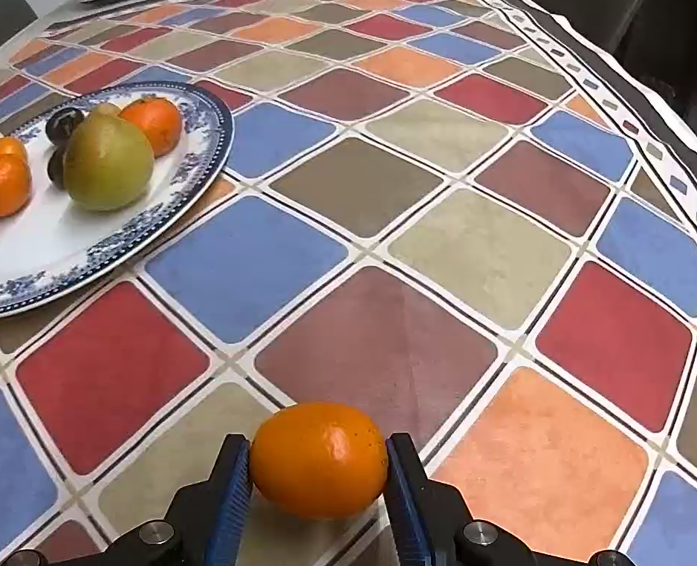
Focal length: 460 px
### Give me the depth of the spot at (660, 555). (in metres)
Its depth is about 0.113 m.

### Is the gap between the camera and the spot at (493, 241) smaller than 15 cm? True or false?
False.

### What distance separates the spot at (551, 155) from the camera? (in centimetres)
The camera is 26.0 cm from the spot at (551, 155).

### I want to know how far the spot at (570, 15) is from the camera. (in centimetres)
Approximately 52.8 cm.

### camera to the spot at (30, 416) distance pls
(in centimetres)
Approximately 14.4 cm.

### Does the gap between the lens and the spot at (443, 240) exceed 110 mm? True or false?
True.

